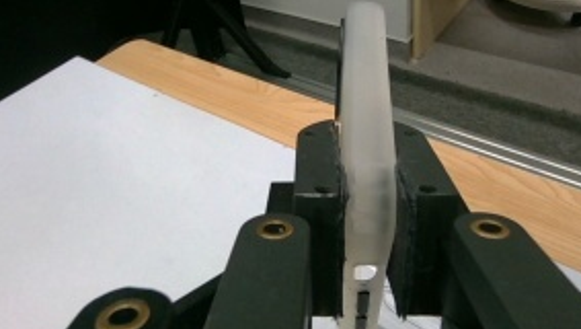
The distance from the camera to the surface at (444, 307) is 0.08 m.
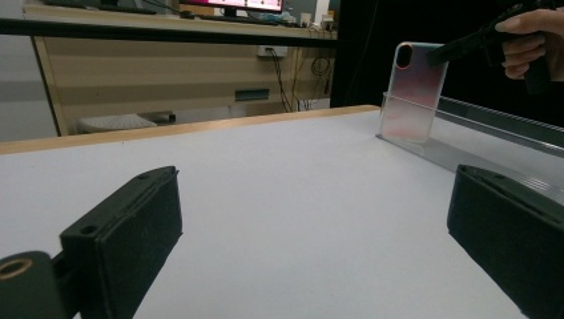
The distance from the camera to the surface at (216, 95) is 1.50 m.
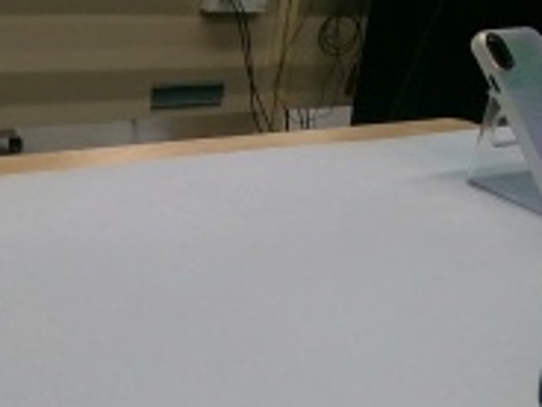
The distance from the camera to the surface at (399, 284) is 0.37 m.
